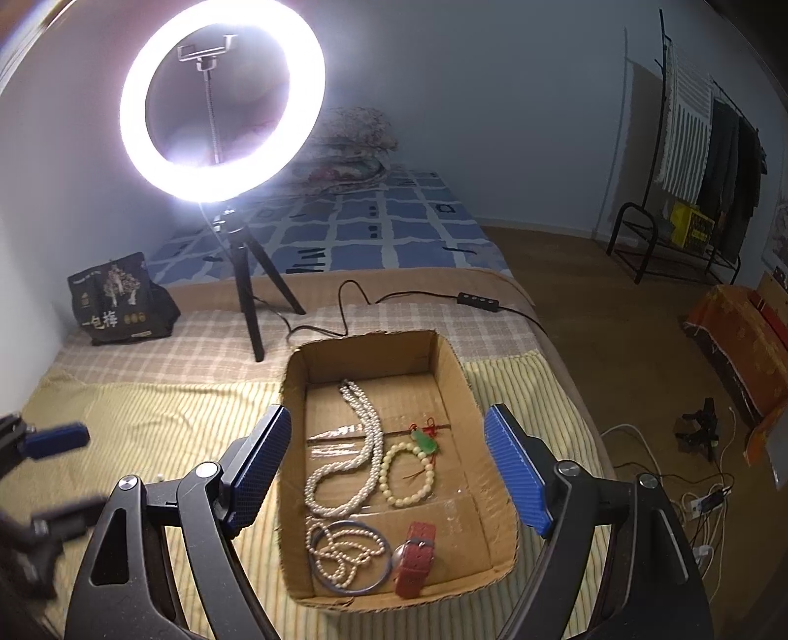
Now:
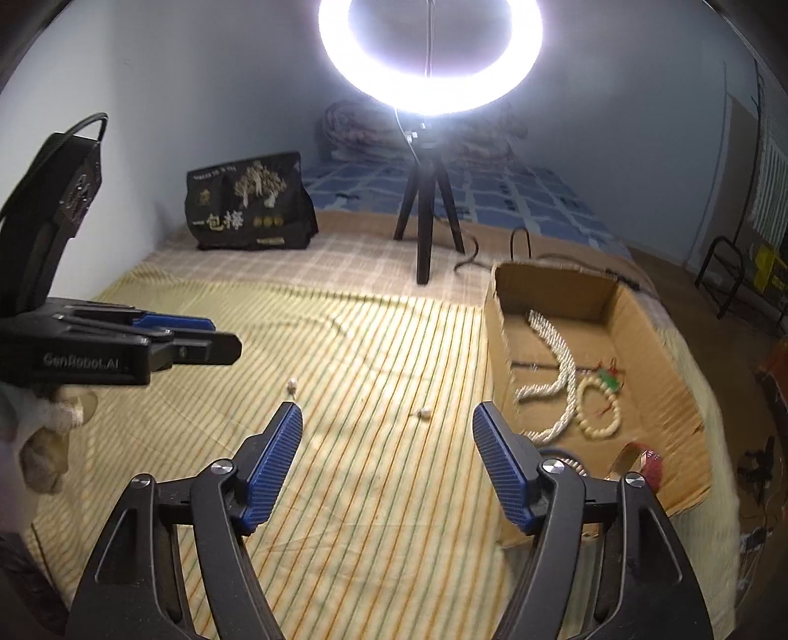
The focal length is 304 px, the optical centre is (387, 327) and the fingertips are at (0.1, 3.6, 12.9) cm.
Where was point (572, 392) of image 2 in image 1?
[375, 463]
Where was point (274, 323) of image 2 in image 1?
[146, 423]
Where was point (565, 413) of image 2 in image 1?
[365, 486]
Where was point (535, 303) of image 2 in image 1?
[350, 370]
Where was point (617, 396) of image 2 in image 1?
[433, 458]
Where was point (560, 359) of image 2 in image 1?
[366, 430]
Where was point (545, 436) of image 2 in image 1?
[341, 511]
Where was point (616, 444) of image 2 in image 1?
[425, 510]
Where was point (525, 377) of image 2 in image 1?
[331, 452]
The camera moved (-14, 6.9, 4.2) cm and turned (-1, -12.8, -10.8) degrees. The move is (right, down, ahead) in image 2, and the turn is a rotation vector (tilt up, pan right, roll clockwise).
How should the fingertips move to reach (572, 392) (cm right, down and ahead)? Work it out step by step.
Match in image 1: (375, 463)
Lens distortion: too large to triangulate
Estimated depth ≈ 23.2 cm
Right of the camera ≈ 16.6 cm
Down from the camera ≈ 5.9 cm
Offset = (right, down, depth) - fingertips = (16.6, 5.9, 23.2) - (0.1, 3.6, 12.9) = (16.5, 2.3, 10.3) cm
Between the fingers? no
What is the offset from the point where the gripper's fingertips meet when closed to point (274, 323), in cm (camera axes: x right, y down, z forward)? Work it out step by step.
Match in image 1: (146, 423)
Lens distortion: too large to triangulate
Estimated depth ≈ 31.5 cm
Right of the camera ≈ -12.3 cm
Down from the camera ≈ -0.4 cm
Offset = (right, down, depth) - fingertips = (-12.3, -0.4, 31.5) - (0.1, 3.6, 12.9) = (-12.4, -4.0, 18.6) cm
Between the fingers? no
